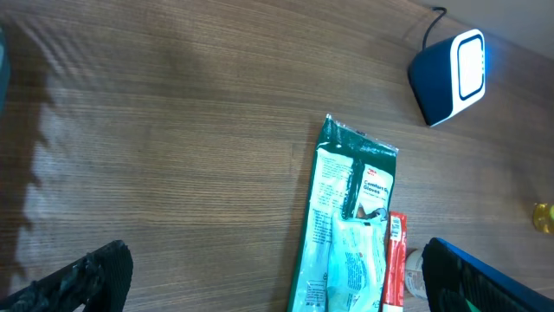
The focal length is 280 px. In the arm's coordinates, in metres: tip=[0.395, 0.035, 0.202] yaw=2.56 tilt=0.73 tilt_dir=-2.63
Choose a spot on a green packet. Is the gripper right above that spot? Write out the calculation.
Green packet: pixel (355, 159)
Going straight down, the gripper lands at: (196, 223)
Offset right in the image ≈ 0.197 m
Offset up in the image ≈ 0.081 m
Image right, in the arm's axes = (cos(yaw), sin(yaw)) = (cos(2.56), sin(2.56)) = (-0.836, 0.549)
Image up, in the arm's axes = (-sin(yaw), cos(yaw)) = (-0.549, -0.836)
Move = offset right · image right + offset up · image up = 0.197 · (-0.836, 0.549) + 0.081 · (-0.549, -0.836) = (-0.209, 0.040) m
New position = tip + move = (0.395, 0.035) + (-0.209, 0.040) = (0.186, 0.075) m
Distance to move = √((-0.209)² + 0.040²) = 0.213 m
Lined up (within 0.02 m)? 0.213 ≥ 0.02, so no
